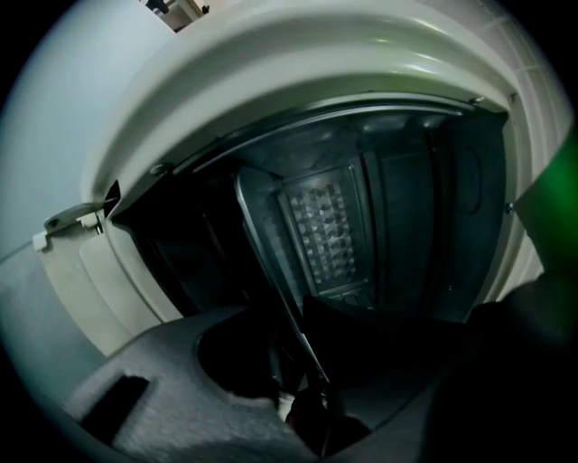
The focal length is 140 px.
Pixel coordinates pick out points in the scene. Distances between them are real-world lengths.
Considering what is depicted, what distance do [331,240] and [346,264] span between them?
7.7 centimetres

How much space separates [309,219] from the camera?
27.3cm

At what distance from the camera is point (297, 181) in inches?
9.88

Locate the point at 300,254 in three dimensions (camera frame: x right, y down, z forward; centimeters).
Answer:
(2.6, 5.7, 29.3)

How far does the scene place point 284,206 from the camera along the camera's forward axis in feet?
0.84

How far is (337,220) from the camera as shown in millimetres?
268

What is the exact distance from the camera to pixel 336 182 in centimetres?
24.4

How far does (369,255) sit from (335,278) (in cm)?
9.9

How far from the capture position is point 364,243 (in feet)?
0.91

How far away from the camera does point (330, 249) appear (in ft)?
0.95

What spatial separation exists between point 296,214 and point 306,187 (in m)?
0.06

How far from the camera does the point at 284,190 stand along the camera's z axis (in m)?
0.26

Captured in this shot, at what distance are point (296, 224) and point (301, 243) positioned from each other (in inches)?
1.70

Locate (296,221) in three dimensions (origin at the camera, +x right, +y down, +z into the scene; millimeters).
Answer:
(17, -16, 277)

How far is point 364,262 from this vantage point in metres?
0.29

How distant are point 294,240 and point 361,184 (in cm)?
17.3

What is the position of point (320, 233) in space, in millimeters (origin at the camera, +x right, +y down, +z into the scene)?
(67, 11, 281)
